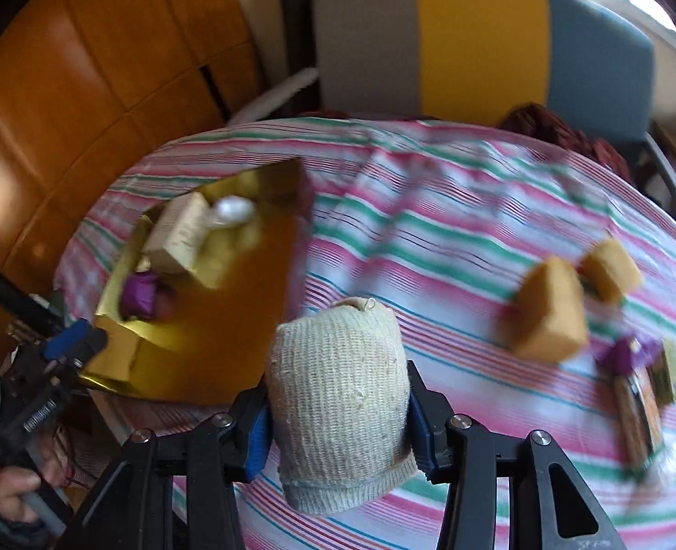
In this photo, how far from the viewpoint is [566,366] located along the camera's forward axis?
0.178 m

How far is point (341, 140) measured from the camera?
41.6 centimetres

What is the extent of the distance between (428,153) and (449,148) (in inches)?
1.30

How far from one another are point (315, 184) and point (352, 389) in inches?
12.80

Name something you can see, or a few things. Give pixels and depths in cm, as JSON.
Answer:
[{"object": "knit roll", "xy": [340, 398], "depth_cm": 7.5}]

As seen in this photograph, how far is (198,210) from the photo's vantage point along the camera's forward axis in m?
0.332

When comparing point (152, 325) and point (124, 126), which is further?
point (124, 126)

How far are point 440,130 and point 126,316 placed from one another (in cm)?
57.0

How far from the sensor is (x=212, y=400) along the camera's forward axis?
0.226 m

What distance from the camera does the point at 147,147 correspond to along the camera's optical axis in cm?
80.8

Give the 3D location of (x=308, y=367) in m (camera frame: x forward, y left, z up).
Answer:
(0.080, 0.009, -0.027)

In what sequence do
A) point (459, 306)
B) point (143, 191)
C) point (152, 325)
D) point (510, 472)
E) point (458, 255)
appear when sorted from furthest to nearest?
1. point (143, 191)
2. point (152, 325)
3. point (458, 255)
4. point (459, 306)
5. point (510, 472)

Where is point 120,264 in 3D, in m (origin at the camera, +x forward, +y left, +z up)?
(0.305, 0.299, 0.019)

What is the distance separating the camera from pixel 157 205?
1.174ft

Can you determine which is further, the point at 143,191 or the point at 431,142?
the point at 143,191

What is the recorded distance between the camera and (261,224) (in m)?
0.339

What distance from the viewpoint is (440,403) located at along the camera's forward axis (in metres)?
0.081

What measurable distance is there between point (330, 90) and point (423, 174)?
0.774m
